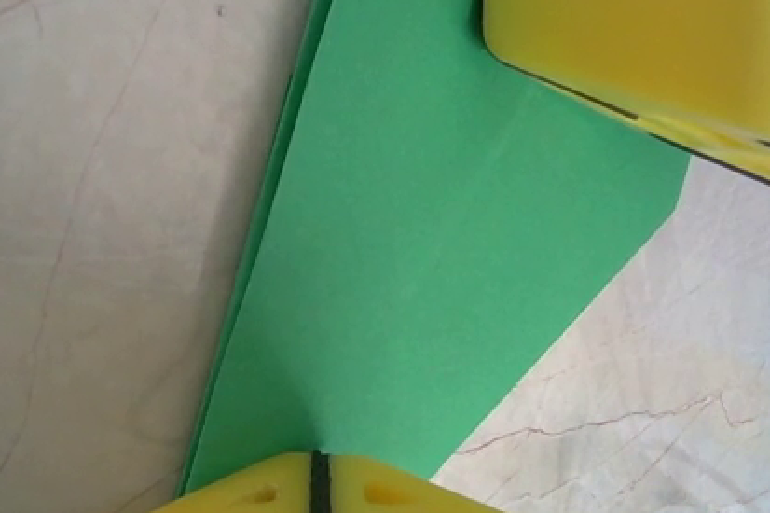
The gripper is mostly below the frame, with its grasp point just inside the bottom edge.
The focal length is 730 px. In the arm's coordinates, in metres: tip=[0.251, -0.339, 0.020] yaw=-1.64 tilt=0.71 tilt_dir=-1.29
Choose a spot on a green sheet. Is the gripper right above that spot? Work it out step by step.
Green sheet: at (450, 207)
Going straight down, the gripper lands at: (303, 484)
Gap right in the image ≈ 0.024 m
Gap up in the image ≈ 0.034 m
Image right, in the arm's axes = (cos(yaw), sin(yaw)) = (cos(-1.64), sin(-1.64)) = (-0.069, -0.998)
Image up, in the arm's axes = (-sin(yaw), cos(yaw)) = (0.998, -0.069)
Move = gap right · image right + gap up · image up = 0.024 · (-0.069, -0.998) + 0.034 · (0.998, -0.069) = (0.032, -0.026) m
New position = tip + move = (0.251, -0.339) + (0.032, -0.026) = (0.283, -0.365) m
Distance to move = √(0.032² + (-0.026)²) = 0.041 m
Lined up (within 0.02 m)? 0.041 ≥ 0.02, so no
